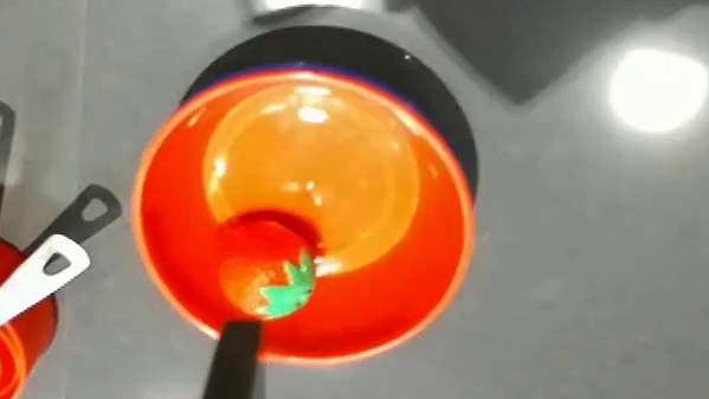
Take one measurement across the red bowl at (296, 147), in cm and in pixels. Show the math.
Real size: about 14.0 cm
Edge pixels: (134, 193), (471, 239)
Apparent size = sqrt((471 - 134)^2 + (239 - 193)^2) = 340 px
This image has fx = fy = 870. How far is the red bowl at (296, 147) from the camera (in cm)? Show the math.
Depth = focal length * real size / apparent size = 870 * 14.0 / 340 = 35.8 cm
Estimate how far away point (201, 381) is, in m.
0.462
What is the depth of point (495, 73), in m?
0.369
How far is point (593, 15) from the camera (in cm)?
35.4
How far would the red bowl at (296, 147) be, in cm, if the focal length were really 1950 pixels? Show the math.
Depth = focal length * real size / apparent size = 1950 * 14.0 / 340 = 80.3 cm
